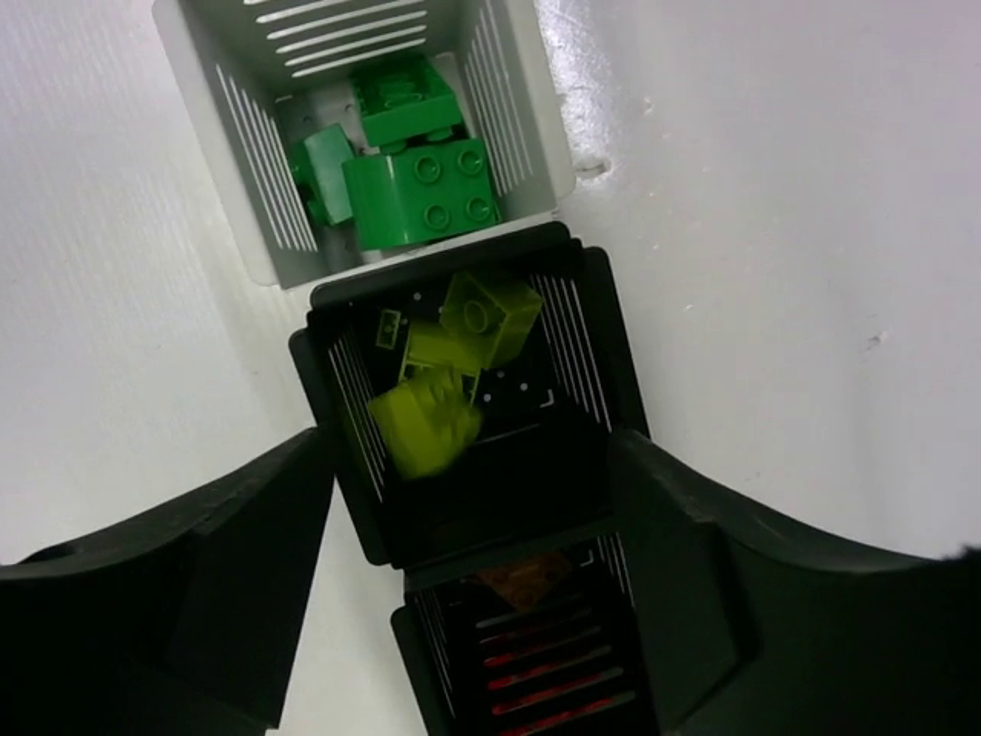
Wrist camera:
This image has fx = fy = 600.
If you stood in front of the camera, facing it, which way, right or left, would you turn your head to look straight at the white end bin at pixel (261,65)?
A. right B. left
Answer: A. right
If this photo were flipped left to right, which half would the part of the white end bin at pixel (261,65) appear in, left or right?
A. left B. right
Answer: B. right
